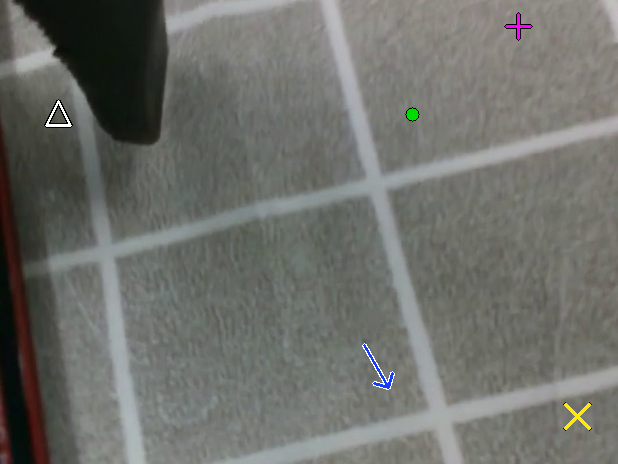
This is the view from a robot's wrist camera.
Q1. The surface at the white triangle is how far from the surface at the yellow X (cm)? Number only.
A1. 10.6

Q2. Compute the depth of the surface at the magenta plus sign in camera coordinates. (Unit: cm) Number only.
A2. 12.7

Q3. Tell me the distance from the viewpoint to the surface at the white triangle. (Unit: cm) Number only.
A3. 13.2

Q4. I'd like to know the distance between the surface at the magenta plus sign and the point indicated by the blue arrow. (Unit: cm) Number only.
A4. 6.8

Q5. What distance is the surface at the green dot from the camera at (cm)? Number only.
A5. 12.7

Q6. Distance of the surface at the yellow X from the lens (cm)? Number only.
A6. 11.2

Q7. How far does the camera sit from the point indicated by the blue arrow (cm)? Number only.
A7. 11.6

